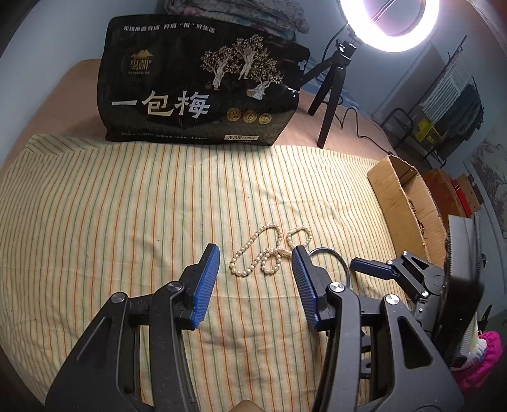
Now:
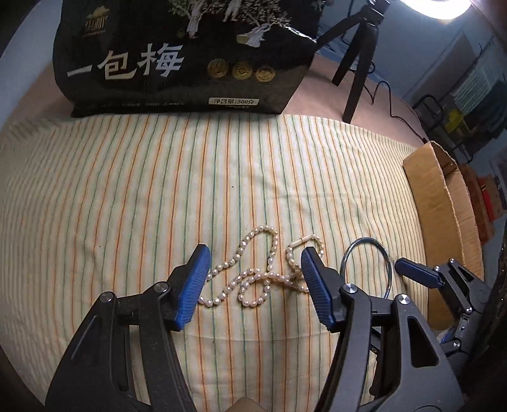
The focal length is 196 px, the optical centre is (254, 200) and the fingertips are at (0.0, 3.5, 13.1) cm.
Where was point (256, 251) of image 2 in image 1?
[268, 237]
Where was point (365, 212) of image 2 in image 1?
[337, 212]
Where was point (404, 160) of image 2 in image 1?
[368, 172]
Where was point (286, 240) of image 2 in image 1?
[286, 229]
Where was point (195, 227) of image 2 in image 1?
[228, 223]
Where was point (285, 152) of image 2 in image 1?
[279, 173]
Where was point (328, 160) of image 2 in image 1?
[308, 177]
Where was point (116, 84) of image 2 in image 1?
[156, 119]
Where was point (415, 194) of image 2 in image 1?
[379, 196]
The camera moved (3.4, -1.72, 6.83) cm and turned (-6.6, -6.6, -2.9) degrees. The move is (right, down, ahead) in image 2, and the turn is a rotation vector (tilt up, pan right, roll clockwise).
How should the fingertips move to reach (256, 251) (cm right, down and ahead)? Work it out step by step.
In image 1: (268, 237)
Lens distortion: small
Without the rotation = (268, 237) rotated by (6.6, 6.6, 2.9) degrees = (289, 216)
Disparity in y = 216 − 251 = -35 px
Pixels from centre = 216 − 200 = 16 px
Depth = (focal length × move down − pixels from centre × move ahead) / disparity = (196 × (-1.72) − 16 × 6.83) / (-35) = (-337.12 − 109.28) / (-35) = -446.4 / (-35) = 12.8 cm
Right of the camera = (x − centre x) × depth / focal length = (256 − 254) × 12.8 / 196 = 0.1 cm
Down from the camera = (y − centre y) × depth / focal length = (251 − 200) × 12.8 / 196 = 3.3 cm
From the fingertips = (right, down, depth) − fingertips = (0.1, 3.3, 12.8) − (0.0, 3.5, 13.1) = (0.1, -0.2, -0.3) cm
If I closed now, would that point be between the fingertips? yes
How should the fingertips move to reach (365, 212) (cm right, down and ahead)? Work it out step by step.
In image 1: (337, 212)
Lens distortion: large, but it has little effect on this depth
Without the rotation = (337, 212) rotated by (6.6, 6.6, 2.9) degrees = (365, 194)
Disparity in y = 194 − 212 = -18 px
Pixels from centre = 194 − 200 = -6 px
Depth = (focal length × move down − pixels from centre × move ahead) / disparity = (196 × (-1.72) − (-6) × 6.83) / (-18) = (-337.12 − (-40.98)) / (-18) = -296.14 / (-18) = 16.5 cm
Right of the camera ≈ 10.6 cm
Down from the camera ≈ 1.2 cm
From the fingertips = (right, down, depth) − fingertips = (10.6, 1.2, 16.5) − (0.0, 3.5, 13.1) = (10.6, -2.3, 3.4) cm
If I closed now, would that point be between the fingertips? no
